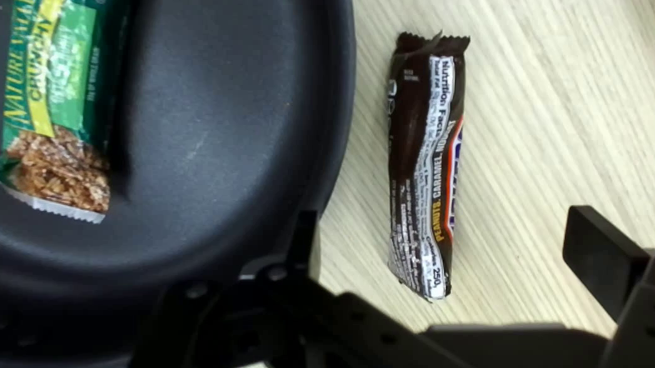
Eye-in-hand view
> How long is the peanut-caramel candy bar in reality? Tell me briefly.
11.6 cm or so.
